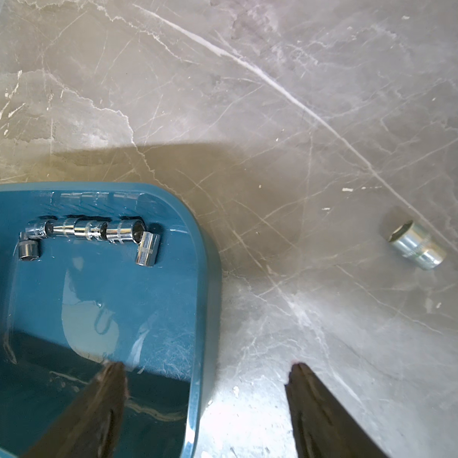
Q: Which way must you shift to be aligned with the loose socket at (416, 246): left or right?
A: right
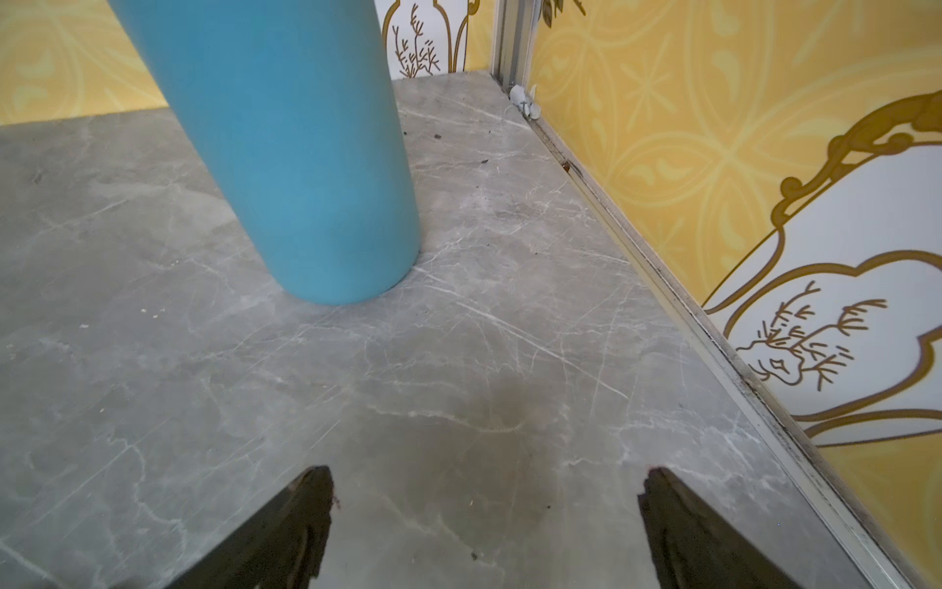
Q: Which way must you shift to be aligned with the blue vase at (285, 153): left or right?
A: left
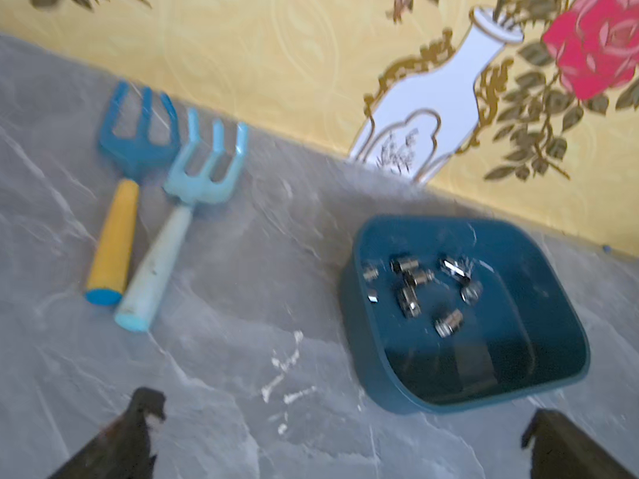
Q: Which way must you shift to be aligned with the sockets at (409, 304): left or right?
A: right
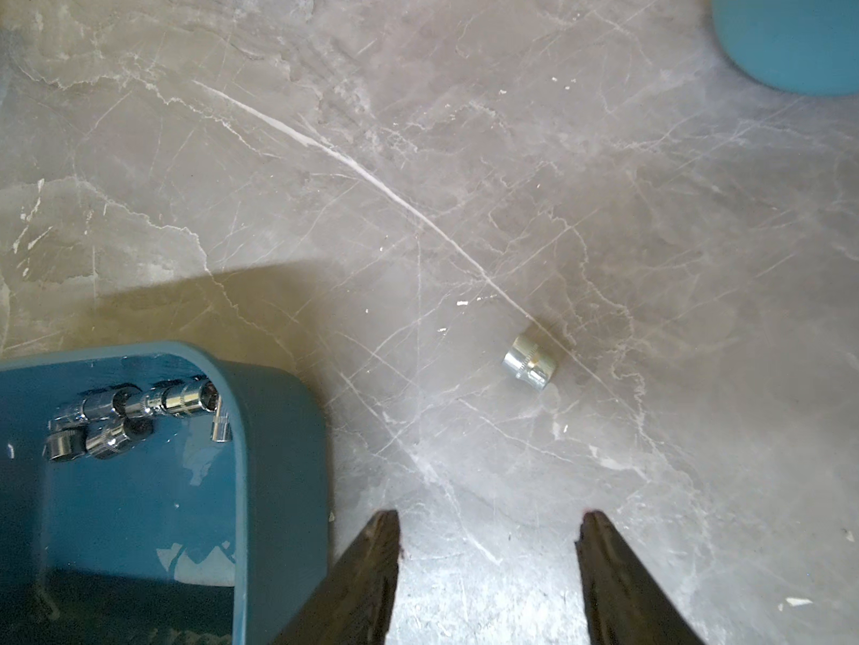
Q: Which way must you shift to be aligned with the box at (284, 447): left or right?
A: left
